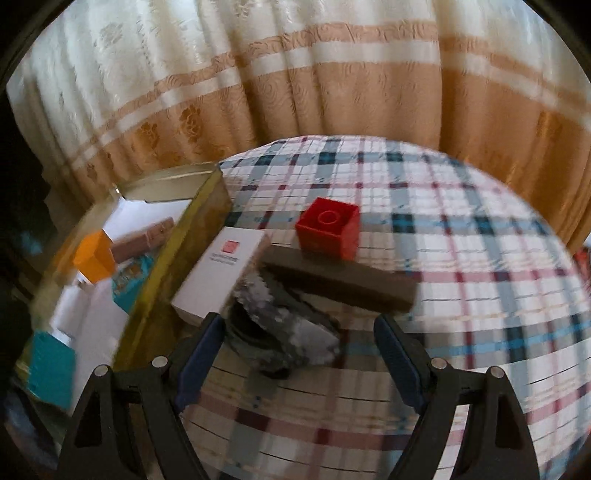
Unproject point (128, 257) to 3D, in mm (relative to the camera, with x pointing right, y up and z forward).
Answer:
(-136, -2, 146)

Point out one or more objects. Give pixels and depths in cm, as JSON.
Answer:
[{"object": "tin tray", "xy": [177, 259], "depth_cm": 14.7}, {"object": "plaid cloth", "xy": [462, 259], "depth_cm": 14.2}, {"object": "dark brown bar", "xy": [344, 282], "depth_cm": 12.8}, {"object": "red block", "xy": [329, 229], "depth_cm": 13.7}, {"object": "white box", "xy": [222, 273], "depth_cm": 14.4}]

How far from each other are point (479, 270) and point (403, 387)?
0.121 meters

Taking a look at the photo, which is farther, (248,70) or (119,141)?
(119,141)

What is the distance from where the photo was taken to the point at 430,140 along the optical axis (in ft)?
0.867

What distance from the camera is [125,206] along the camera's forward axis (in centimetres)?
25.3

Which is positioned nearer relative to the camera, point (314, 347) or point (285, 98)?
point (314, 347)

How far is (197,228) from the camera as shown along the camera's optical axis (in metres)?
0.173

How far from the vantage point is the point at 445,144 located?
0.994ft

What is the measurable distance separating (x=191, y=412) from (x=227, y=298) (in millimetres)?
82

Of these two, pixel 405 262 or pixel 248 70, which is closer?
pixel 405 262

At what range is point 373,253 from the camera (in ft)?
0.539

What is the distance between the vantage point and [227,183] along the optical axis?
268 millimetres

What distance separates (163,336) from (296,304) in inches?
3.72

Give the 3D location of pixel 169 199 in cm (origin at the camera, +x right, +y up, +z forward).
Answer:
(-16.6, 7.0, 25.3)

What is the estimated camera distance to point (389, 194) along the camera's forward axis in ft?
0.666

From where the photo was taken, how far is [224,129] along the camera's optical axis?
0.422 metres
